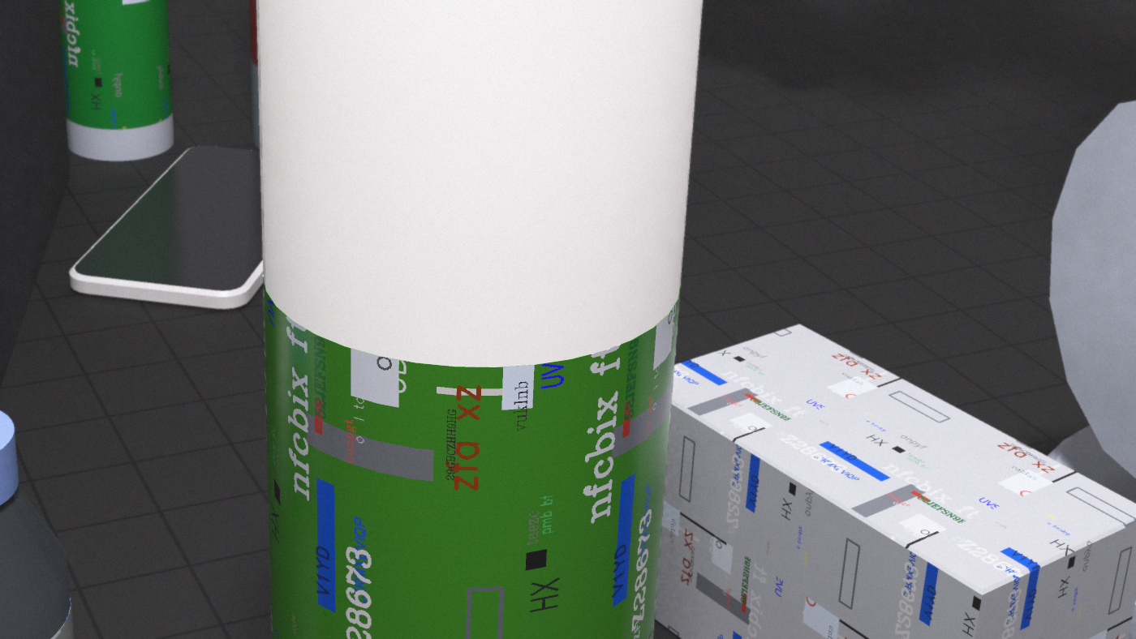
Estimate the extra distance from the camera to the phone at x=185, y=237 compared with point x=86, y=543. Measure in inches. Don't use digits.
Seven inches.

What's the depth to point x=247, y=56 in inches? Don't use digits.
Forty inches.

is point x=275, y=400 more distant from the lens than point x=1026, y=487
No.

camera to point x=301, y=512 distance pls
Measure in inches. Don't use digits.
Sixteen inches.

